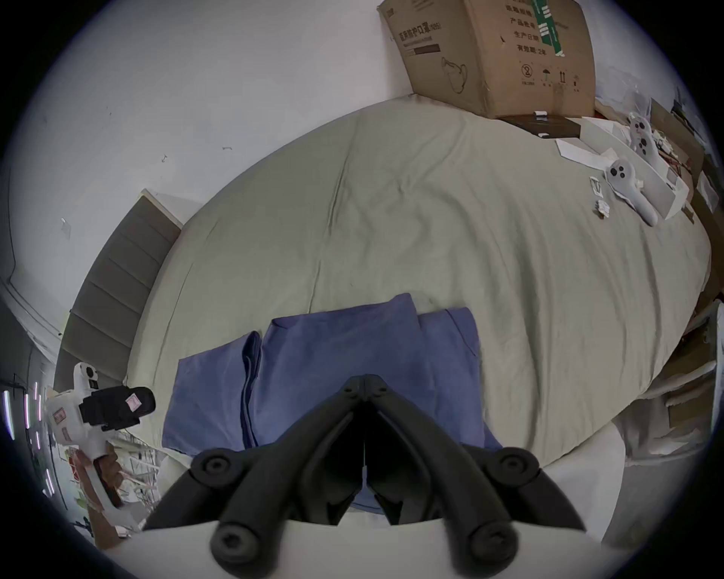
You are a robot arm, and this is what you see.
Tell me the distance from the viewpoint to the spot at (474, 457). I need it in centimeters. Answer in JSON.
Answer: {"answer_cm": 4.8}
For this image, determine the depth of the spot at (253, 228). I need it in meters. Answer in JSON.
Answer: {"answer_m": 0.425}
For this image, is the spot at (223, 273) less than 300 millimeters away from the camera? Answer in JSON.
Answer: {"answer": false}
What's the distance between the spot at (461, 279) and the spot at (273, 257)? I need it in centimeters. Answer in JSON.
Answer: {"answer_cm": 28.4}
